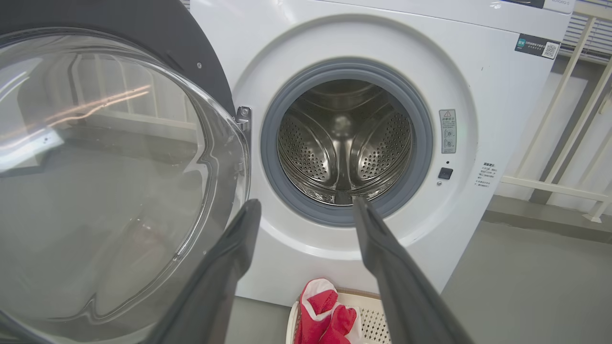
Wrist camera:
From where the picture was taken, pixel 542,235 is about 44.4 inches away.
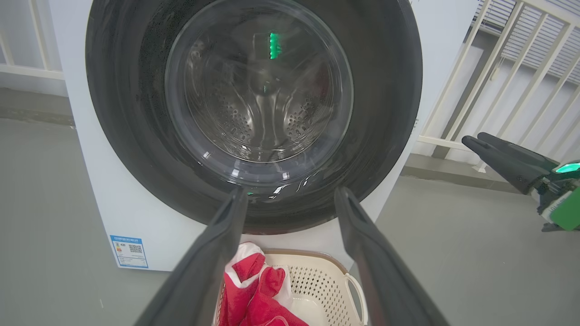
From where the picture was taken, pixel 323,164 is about 16.2 inches away.
